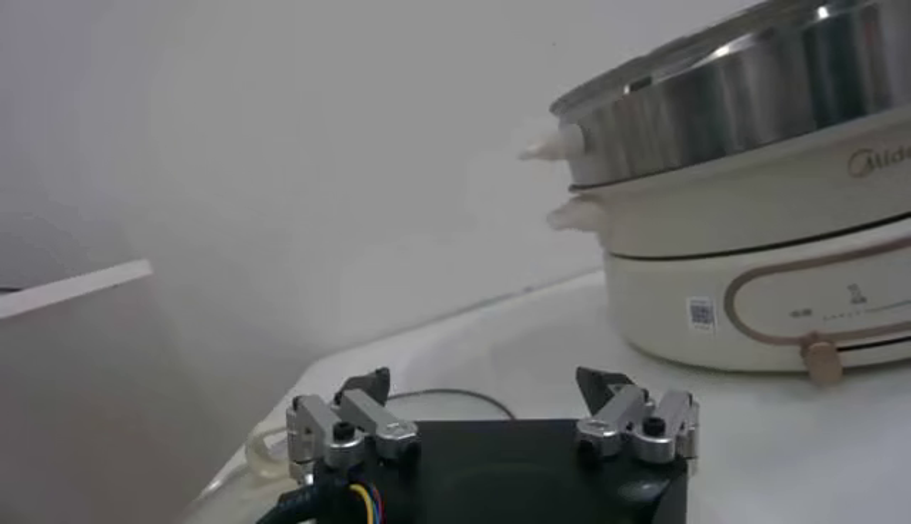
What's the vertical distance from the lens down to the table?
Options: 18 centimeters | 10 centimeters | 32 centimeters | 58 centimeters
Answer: 18 centimeters
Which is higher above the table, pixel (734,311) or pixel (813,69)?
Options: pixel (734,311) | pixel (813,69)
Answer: pixel (813,69)
